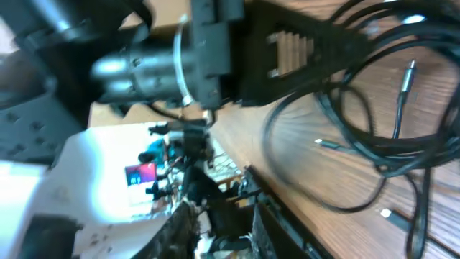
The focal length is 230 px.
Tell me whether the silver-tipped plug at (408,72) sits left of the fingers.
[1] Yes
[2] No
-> 2
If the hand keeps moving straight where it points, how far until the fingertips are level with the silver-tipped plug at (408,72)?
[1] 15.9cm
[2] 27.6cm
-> 1
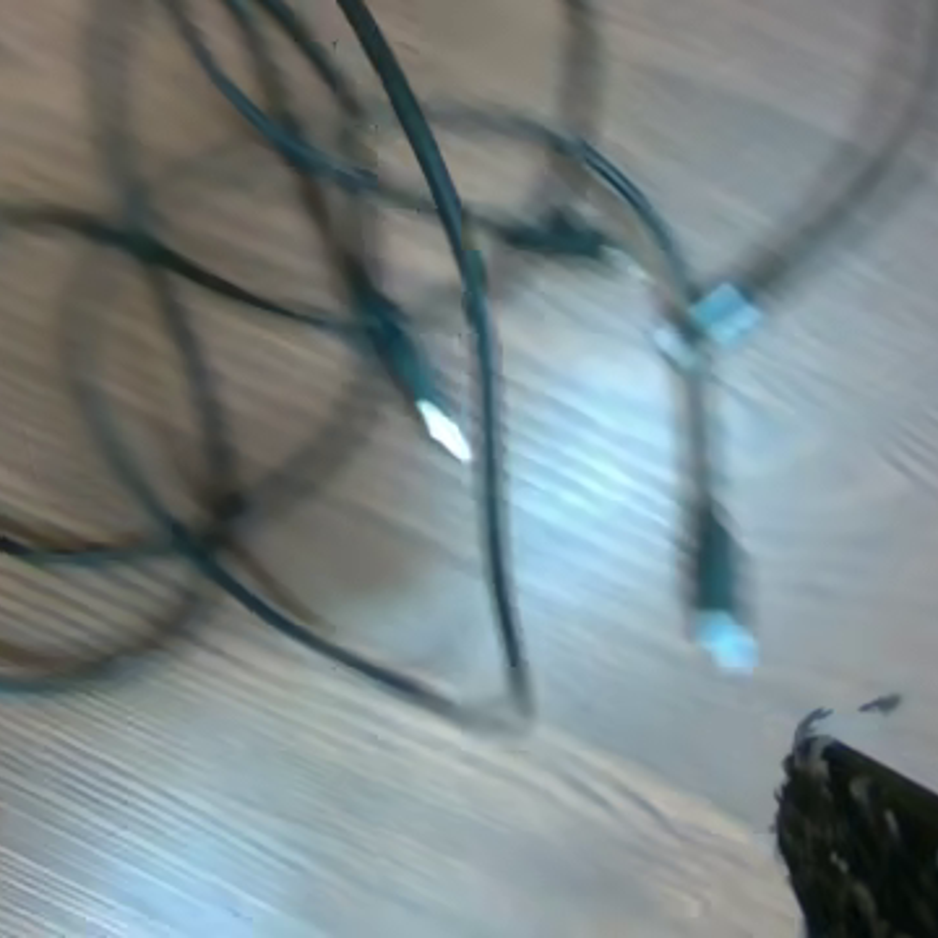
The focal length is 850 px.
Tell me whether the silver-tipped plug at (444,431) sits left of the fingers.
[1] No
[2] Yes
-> 1
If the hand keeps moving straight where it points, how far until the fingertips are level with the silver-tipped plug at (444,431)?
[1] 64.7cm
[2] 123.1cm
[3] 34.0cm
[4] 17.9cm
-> 4
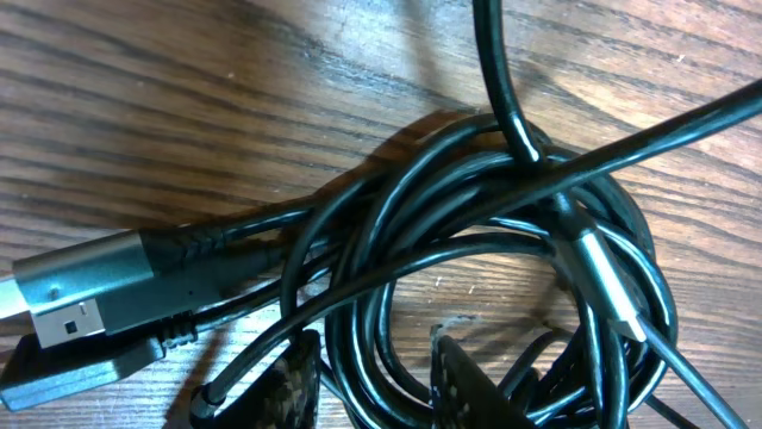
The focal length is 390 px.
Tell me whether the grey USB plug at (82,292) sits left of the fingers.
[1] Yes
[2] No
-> 1
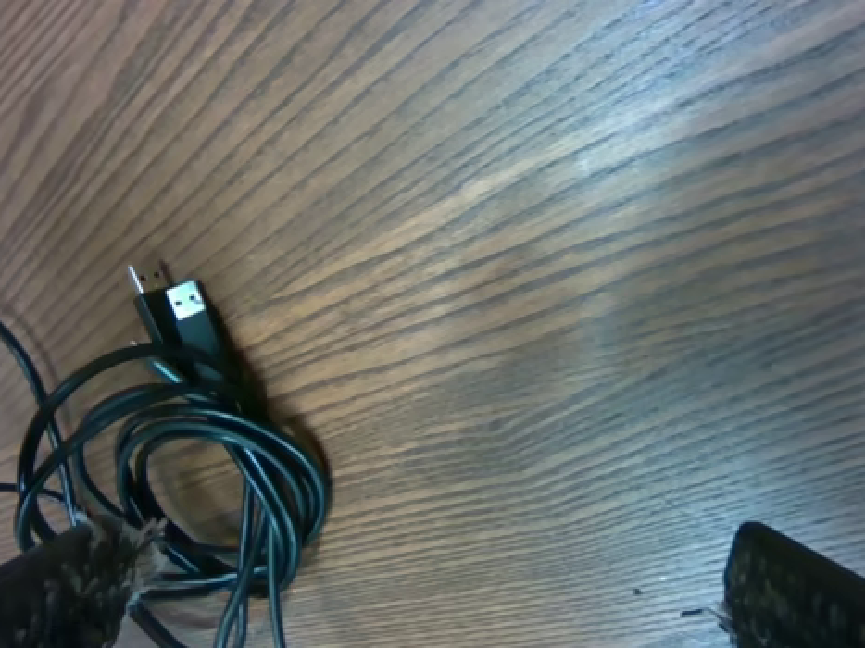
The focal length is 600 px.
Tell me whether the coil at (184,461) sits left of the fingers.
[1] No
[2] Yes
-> 2
